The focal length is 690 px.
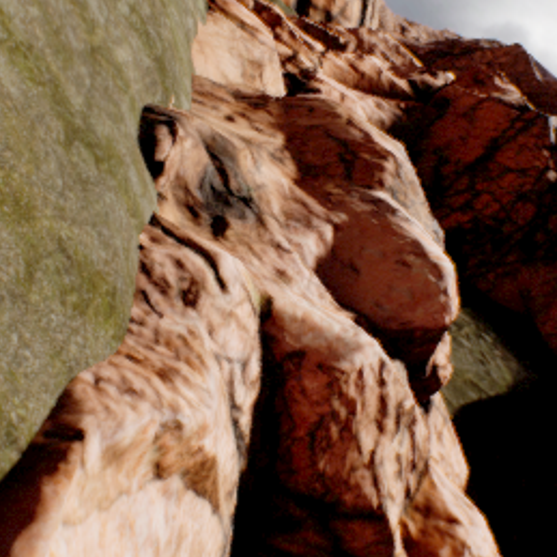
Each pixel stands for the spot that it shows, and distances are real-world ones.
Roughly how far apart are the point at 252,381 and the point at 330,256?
535 centimetres

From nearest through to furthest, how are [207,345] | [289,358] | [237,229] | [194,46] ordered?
[207,345], [289,358], [237,229], [194,46]

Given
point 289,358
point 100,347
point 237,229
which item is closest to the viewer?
point 100,347

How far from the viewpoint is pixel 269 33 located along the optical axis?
37.1m

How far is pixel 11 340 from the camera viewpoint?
8.58m

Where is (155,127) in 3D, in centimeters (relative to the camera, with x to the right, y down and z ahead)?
(-282, -348, 1523)

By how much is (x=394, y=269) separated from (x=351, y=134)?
5837mm

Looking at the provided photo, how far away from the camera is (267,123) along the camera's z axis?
21978mm

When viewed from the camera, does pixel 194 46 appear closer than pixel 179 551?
No

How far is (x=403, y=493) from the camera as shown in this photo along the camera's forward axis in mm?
17731

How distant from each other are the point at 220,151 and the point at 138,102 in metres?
2.77

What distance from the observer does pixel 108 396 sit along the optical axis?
9.45 metres

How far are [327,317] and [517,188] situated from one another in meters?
26.4

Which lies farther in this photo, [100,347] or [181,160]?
[181,160]

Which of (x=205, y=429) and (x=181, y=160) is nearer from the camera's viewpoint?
(x=205, y=429)

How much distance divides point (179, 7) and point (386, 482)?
16.5 meters

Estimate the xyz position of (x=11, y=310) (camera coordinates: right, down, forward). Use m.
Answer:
(-3.43, 0.37, 8.73)

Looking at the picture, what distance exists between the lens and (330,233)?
61.1ft

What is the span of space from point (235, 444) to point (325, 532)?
383cm

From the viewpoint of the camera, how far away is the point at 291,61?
3849 centimetres

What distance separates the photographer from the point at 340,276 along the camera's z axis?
59.6 feet

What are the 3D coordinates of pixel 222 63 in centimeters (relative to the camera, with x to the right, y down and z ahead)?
(-229, -868, 2663)

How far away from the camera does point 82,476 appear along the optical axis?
8290mm
